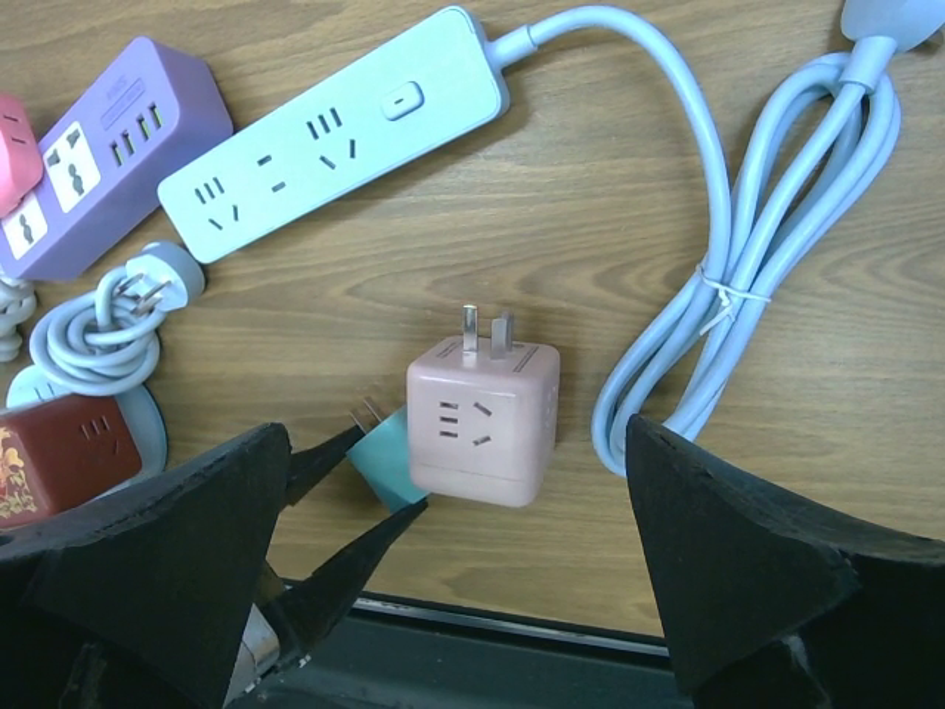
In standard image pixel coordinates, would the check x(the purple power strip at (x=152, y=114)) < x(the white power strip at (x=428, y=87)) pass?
Yes.
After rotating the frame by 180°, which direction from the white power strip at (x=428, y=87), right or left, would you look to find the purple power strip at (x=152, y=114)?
Right.
